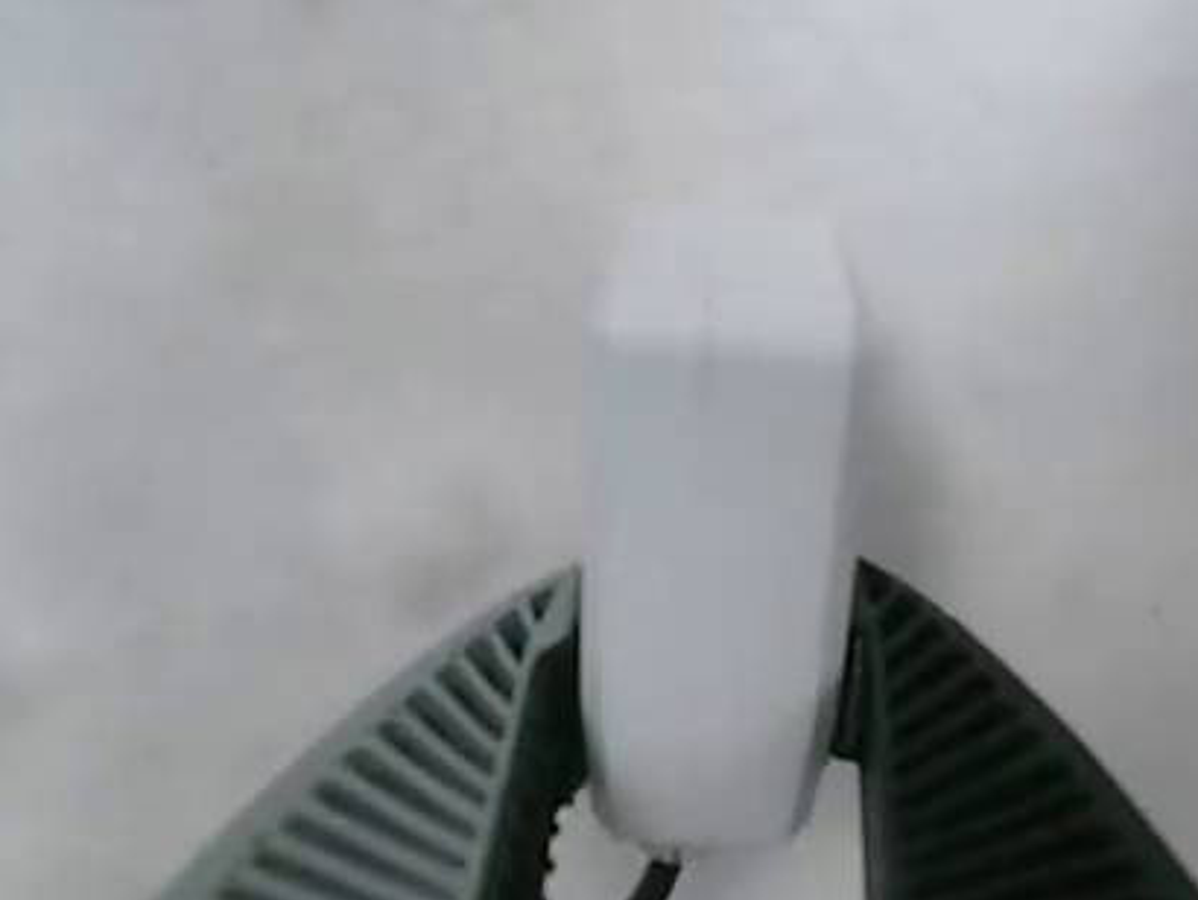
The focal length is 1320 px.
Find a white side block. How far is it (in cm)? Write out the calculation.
Position in the image: (726, 346)
Edge pixels: (594, 531), (846, 540)
Size in the image = √((846 − 594)² + (540 − 531)²) = 252 px
Physical size ≈ 2.0 cm
Depth = focal length × physical size / size in the image = 1320 × 2.0 / 252 = 10.5 cm
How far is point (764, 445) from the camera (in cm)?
10.1
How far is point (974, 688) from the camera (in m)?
0.11
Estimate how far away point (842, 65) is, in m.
0.13
